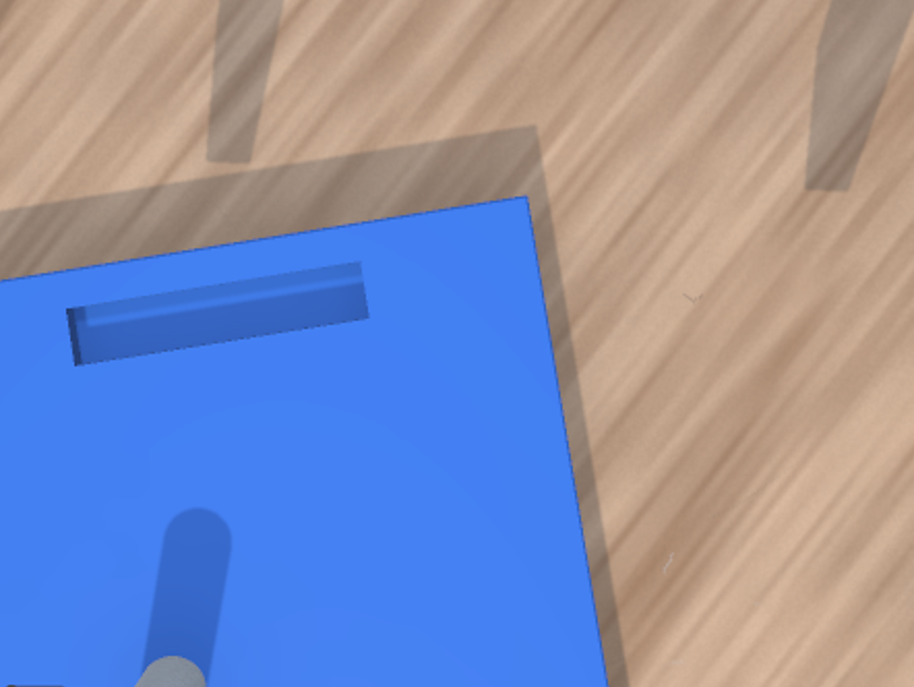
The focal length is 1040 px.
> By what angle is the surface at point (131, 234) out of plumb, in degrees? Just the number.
90
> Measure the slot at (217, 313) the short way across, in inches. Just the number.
0.4
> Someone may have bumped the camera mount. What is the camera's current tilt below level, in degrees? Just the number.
85
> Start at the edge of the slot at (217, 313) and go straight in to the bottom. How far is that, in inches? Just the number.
0.2
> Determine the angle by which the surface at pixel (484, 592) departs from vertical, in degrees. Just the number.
90
